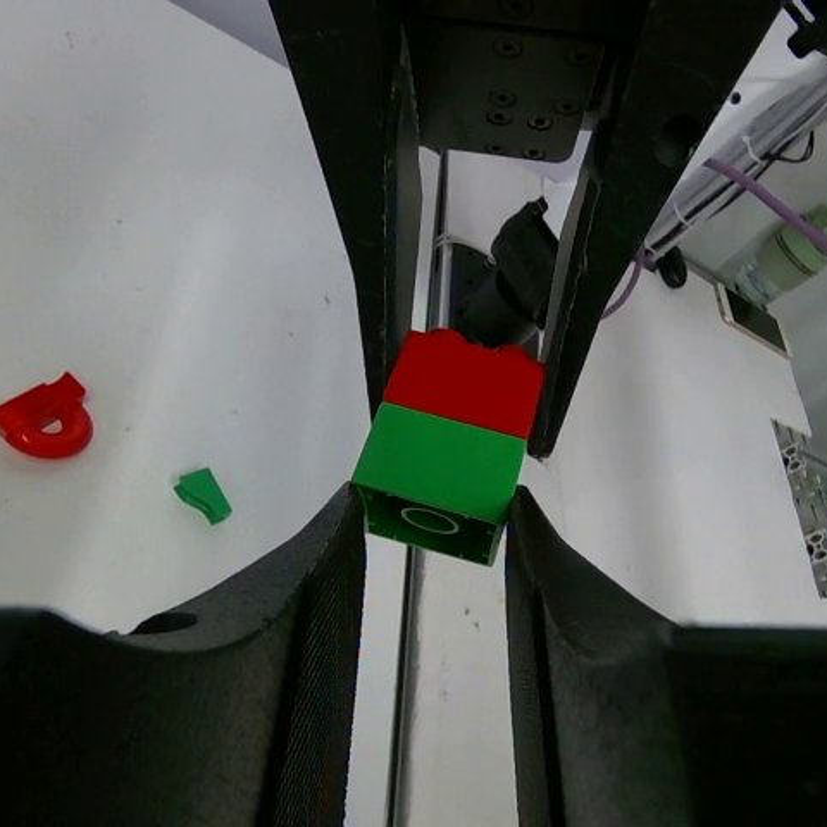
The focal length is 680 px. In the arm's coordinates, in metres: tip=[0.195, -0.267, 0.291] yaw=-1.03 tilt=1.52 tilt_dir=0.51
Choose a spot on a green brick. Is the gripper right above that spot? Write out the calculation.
Green brick: pixel (438, 466)
Where the gripper would land: (437, 497)
Offset right in the picture ≈ -0.006 m
Offset up in the picture ≈ -0.001 m
Picture right, in the arm's axes = (cos(yaw), sin(yaw)) = (cos(-1.03), sin(-1.03)) = (0.515, -0.857)
Picture up, in the arm's axes = (-sin(yaw), cos(yaw)) = (0.857, 0.515)
Move = offset right * picture right + offset up * picture up = -0.006 * (0.515, -0.857) + (-0.001) * (0.857, 0.515) = (-0.004, 0.005) m
Target = tip + move = (0.195, -0.267) + (-0.004, 0.005) = (0.191, -0.262) m
Distance to move = sqrt((-0.004)^2 + 0.005^2) = 0.006 m
Lined up (within 0.02 m)? 0.006 < 0.02, so yes
